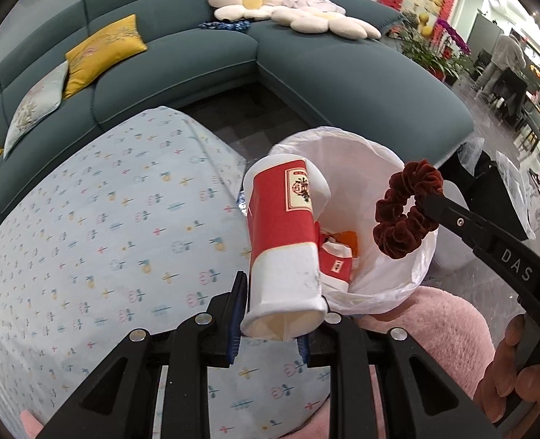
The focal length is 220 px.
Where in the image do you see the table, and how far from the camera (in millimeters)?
[105, 237], 248 millimeters

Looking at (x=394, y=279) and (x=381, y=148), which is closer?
(x=394, y=279)

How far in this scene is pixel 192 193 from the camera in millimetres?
282

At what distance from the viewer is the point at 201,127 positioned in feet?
1.43

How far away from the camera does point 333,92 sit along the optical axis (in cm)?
52.9

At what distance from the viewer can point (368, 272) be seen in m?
0.33

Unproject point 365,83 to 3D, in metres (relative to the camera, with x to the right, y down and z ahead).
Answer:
(0.275, -0.391, 0.507)

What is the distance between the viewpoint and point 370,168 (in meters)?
0.34

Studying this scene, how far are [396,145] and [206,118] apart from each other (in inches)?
34.61

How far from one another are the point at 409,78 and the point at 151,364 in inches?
36.37

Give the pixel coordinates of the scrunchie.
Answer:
(405, 214)

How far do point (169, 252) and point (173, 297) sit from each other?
55 mm

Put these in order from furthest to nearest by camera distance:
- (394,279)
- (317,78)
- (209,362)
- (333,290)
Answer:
(317,78), (394,279), (333,290), (209,362)

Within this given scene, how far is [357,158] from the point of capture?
1.104 feet

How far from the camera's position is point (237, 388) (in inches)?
7.08

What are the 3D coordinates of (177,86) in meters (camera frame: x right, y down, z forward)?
(-0.341, -0.491, 0.658)

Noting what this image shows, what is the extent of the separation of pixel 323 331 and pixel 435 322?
0.18m

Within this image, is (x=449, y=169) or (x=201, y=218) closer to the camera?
(x=201, y=218)

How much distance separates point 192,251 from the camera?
24.7cm
